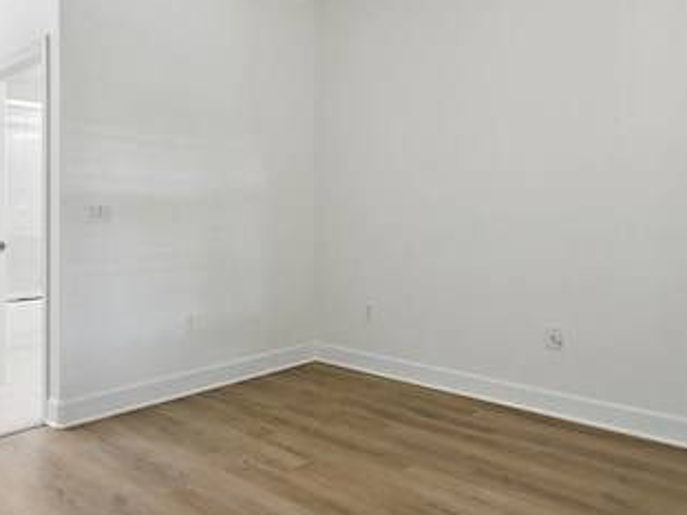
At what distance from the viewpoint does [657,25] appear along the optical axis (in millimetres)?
3196

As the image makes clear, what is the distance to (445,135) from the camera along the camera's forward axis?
3993 millimetres

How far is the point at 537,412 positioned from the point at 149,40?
3.18 metres

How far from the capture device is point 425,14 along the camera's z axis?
4.02 meters

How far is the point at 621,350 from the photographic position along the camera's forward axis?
3399 millimetres

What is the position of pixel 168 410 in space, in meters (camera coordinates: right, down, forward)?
(-1.05, 0.89, 3.47)

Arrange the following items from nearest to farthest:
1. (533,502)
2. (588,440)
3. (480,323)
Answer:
(533,502)
(588,440)
(480,323)

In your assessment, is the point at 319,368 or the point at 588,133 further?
the point at 319,368

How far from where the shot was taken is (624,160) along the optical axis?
11.0ft

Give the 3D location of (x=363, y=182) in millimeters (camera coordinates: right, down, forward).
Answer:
(124, -574, 4456)

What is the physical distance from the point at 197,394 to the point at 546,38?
3.03 metres

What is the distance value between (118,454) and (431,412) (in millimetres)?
1776

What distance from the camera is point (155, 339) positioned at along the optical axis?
11.7 ft

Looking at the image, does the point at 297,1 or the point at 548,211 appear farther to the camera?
the point at 297,1

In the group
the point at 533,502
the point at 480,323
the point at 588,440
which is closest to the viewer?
the point at 533,502

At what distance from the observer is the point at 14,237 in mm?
5875

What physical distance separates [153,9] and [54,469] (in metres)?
2.60

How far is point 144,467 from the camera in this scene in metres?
2.70

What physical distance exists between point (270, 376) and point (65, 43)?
2.55 meters

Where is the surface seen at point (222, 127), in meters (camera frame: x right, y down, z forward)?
(-0.85, -0.90, 3.94)

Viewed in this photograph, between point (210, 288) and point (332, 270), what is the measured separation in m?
1.11

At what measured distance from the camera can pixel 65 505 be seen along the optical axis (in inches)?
92.0
